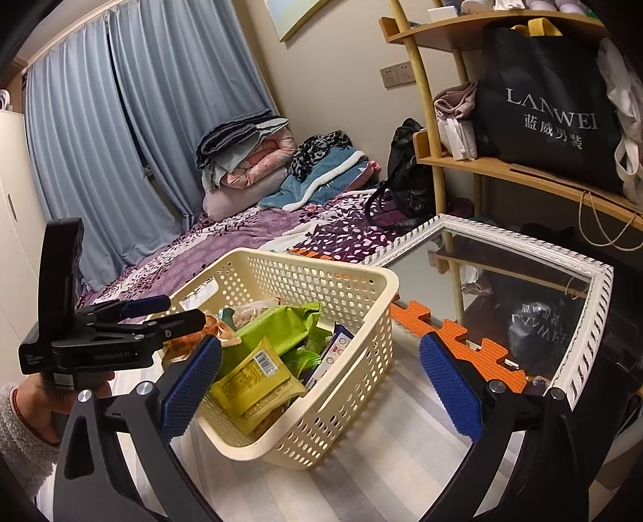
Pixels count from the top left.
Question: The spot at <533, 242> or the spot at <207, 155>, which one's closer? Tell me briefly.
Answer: The spot at <533, 242> is closest.

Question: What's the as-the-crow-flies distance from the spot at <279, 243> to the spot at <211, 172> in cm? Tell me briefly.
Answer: Roughly 72 cm.

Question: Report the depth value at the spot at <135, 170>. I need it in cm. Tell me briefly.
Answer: Estimated at 111 cm.

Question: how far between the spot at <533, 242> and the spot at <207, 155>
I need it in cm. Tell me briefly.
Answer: roughly 137 cm

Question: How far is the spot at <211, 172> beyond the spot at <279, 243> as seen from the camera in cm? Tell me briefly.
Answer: Depth difference is 35 cm.

